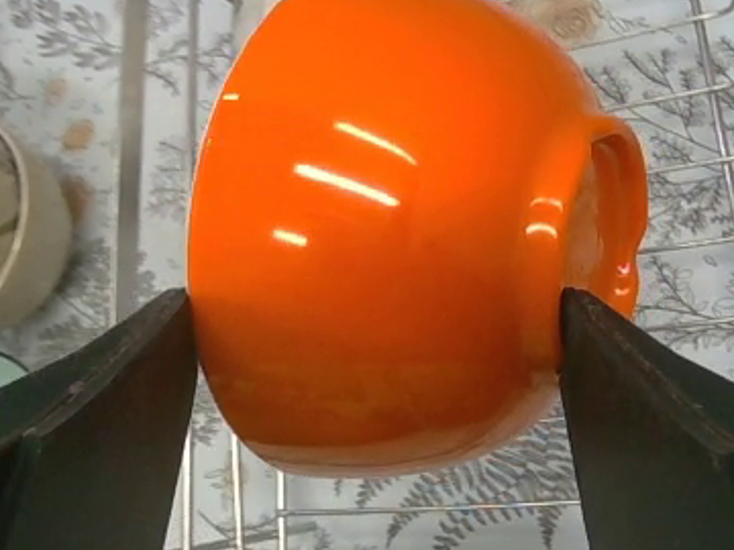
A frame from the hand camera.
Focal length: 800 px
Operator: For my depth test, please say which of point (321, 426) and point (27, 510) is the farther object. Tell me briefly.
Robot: Depth comparison of point (321, 426) and point (27, 510): the farther is point (321, 426).
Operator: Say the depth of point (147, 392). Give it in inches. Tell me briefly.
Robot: Point (147, 392) has a depth from the camera of 4.5 in.
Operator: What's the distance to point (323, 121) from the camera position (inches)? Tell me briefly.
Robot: Along the camera's viewing axis, point (323, 121) is 5.3 in out.
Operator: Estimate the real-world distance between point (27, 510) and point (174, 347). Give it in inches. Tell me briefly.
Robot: The 3D distance between point (27, 510) and point (174, 347) comes to 2.0 in.
